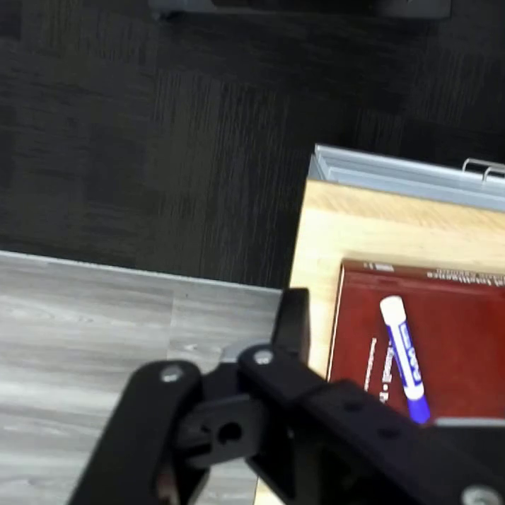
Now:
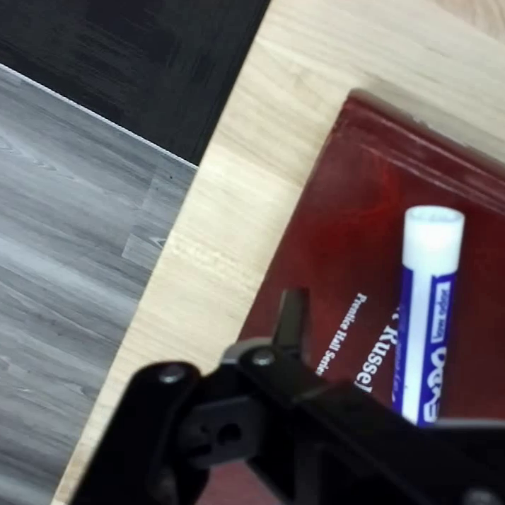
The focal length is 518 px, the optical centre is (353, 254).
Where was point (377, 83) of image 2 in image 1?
[352, 253]
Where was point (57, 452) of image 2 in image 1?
out of view
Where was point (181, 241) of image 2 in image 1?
hidden
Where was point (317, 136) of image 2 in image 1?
[332, 281]
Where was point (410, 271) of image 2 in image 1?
[388, 327]
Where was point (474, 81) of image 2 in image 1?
[388, 239]
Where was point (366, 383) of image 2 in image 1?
[388, 375]
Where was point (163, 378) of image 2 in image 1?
on the gripper
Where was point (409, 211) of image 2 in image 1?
[380, 302]
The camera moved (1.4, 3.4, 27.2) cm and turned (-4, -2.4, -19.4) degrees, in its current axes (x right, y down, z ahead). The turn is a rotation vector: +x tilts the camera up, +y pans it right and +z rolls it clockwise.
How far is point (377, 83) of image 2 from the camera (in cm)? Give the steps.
In image 1: (352, 253)
Lens distortion: small
Corrected for the turn = (352, 253) rotated by (4, 2.4, 19.4) degrees = (380, 221)
Parallax in y = 221 - 83 = 138 px
Pixels from centre = 221 - 254 = -33 px
Depth = (focal length * move down - pixels from centre * move ahead) / parallax = (518 * 3.4 - (-33) * 27.2) / 138 = (1761.2 - (-897.6)) / 138 = 2658.8 / 138 = 19.3 cm
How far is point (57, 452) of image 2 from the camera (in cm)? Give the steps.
In image 1: out of view, so can't triangulate
Depth ~ 135.3 cm
